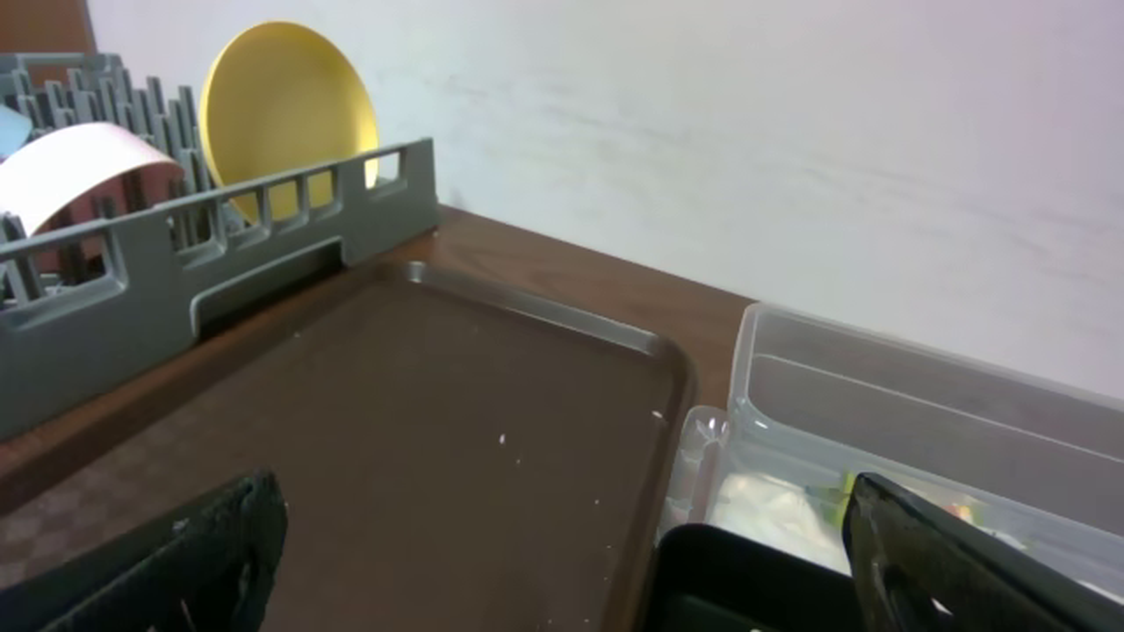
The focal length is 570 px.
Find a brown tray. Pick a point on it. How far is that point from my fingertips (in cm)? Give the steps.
Where the fingertips would meet: at (555, 522), depth: about 9.5 cm
Brown tray: at (459, 418), depth: about 37.2 cm
Ahead = object depth - fingertip depth = 37.2 - 9.5 = 27.7 cm
Right of the fingertips: about -6.3 cm
Down from the fingertips: about 3.4 cm
Distance = sqrt(ahead^2 + right^2 + down^2) = sqrt(27.7^2 + (-6.3)^2 + 3.4^2) = 28.6 cm
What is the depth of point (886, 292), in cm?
55.4
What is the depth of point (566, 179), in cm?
64.2
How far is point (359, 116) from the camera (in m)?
0.541
